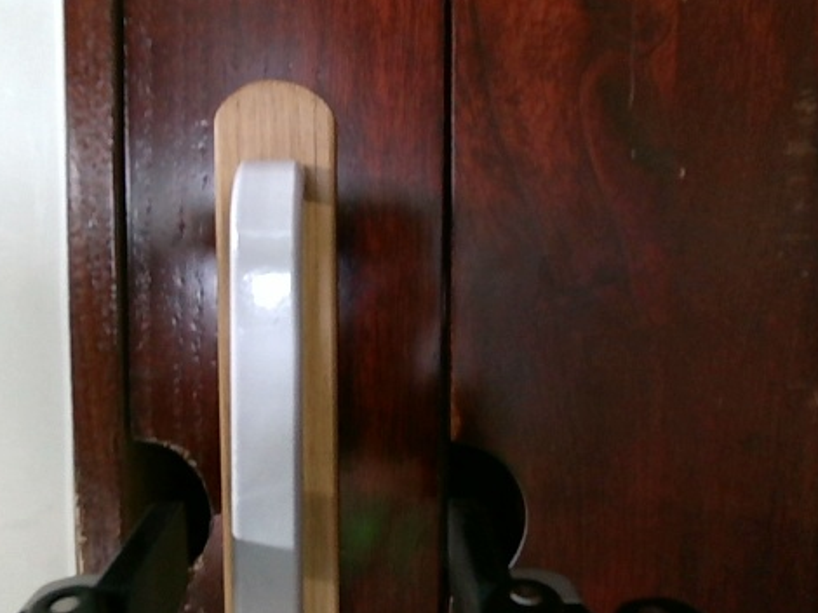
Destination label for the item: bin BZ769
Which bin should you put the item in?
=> The item should go in bin BZ769.
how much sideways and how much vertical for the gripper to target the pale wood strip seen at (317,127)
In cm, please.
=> right: 0.2 centimetres, up: 8.7 centimetres
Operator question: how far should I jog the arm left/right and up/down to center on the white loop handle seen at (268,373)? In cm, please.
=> left: 0.6 centimetres, up: 3.7 centimetres
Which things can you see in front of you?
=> Dark wood panels, a handle on a backing strip, gripper parts
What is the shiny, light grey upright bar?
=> A handle
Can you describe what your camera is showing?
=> A close-up of a dark reddish-brown wooden surface with a light grey handle mounted on a pale wood strip, and parts of a gripper at the bottom edge.
